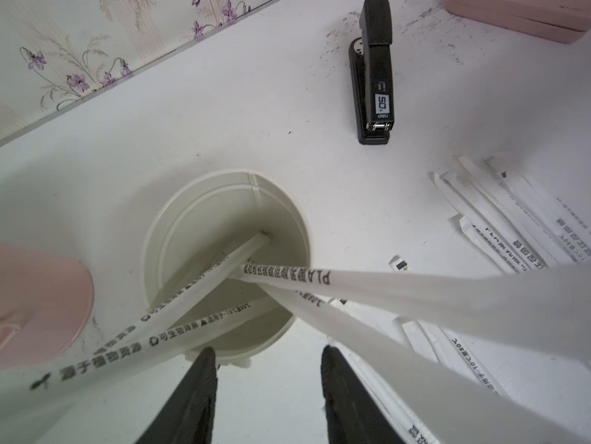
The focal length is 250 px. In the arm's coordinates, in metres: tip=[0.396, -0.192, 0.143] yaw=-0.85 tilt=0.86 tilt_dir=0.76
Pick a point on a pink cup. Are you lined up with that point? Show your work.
Pink cup: at (6, 315)
Spot straight below the gripper: (282, 341)
Gap right in the picture ≈ -0.182 m
Gap up in the picture ≈ 0.019 m
Picture right, in the arm's axes = (cos(yaw), sin(yaw)) = (cos(-0.85), sin(-0.85)) = (0.660, -0.751)
Picture up, in the arm's axes = (-sin(yaw), cos(yaw)) = (0.751, 0.660)
Move = gap right · picture right + gap up · picture up = -0.182 · (0.660, -0.751) + 0.019 · (0.751, 0.660) = (-0.106, 0.149) m
New position = tip + move = (0.396, -0.192) + (-0.106, 0.149) = (0.290, -0.043) m
Length of the move = √((-0.106)² + 0.149²) = 0.183 m
Lined up (within 0.02 m)? 0.183 ≥ 0.02, so no
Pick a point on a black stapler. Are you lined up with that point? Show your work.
Black stapler: at (371, 62)
Spot straight below the gripper: (282, 341)
Gap right in the picture ≈ 0.099 m
Gap up in the picture ≈ 0.252 m
Picture right, in the arm's axes = (cos(yaw), sin(yaw)) = (cos(-0.85), sin(-0.85)) = (0.660, -0.751)
Picture up, in the arm's axes = (-sin(yaw), cos(yaw)) = (0.751, 0.660)
Move = gap right · picture right + gap up · picture up = 0.099 · (0.660, -0.751) + 0.252 · (0.751, 0.660) = (0.255, 0.092) m
New position = tip + move = (0.396, -0.192) + (0.255, 0.092) = (0.651, -0.100) m
Length of the move = √(0.255² + 0.092²) = 0.271 m
Lined up (within 0.02 m)? 0.271 ≥ 0.02, so no
